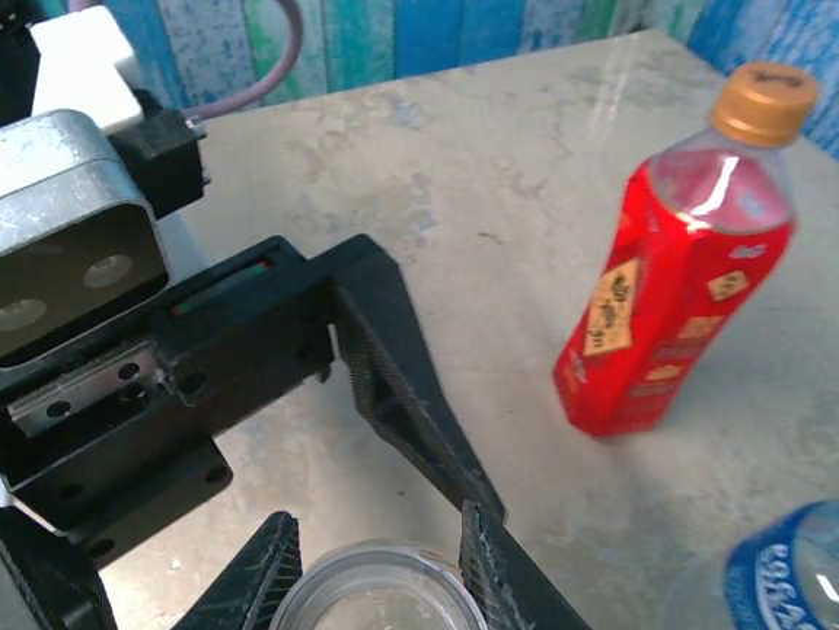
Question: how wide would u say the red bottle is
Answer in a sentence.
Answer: The width across the red bottle works out to 6.7 centimeters.

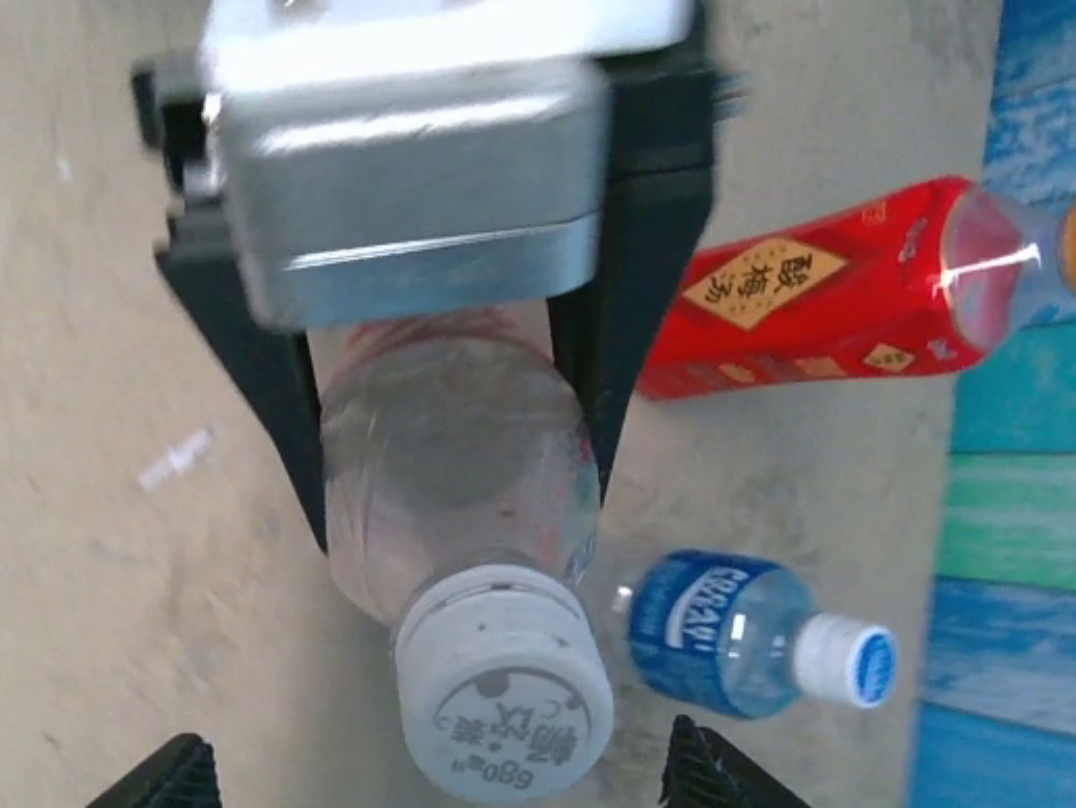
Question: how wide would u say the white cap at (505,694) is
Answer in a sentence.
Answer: The width across the white cap at (505,694) works out to 2.8 centimeters.

